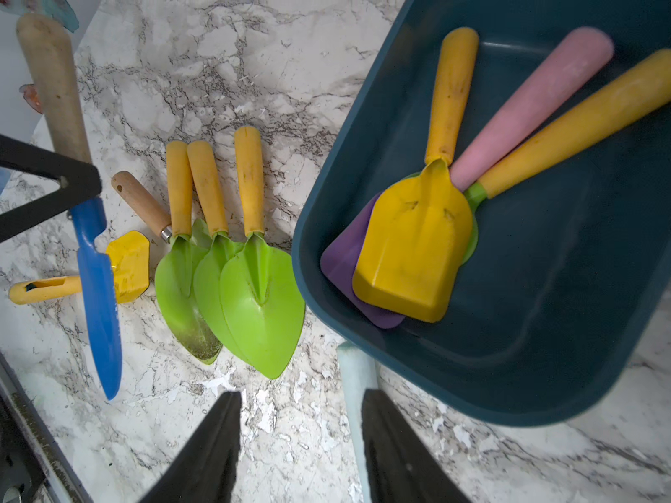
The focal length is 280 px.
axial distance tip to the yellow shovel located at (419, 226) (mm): 107
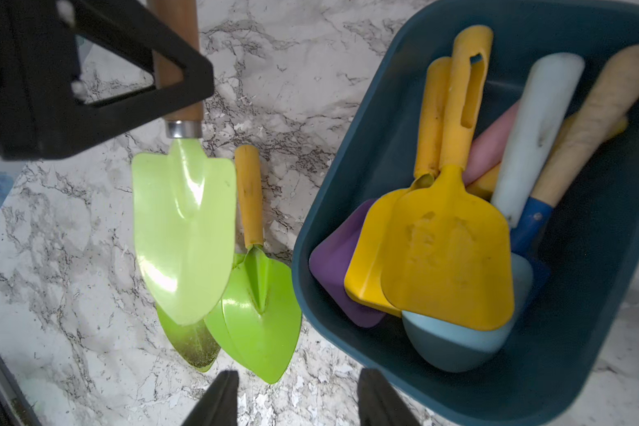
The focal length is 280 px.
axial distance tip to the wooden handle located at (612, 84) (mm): 114
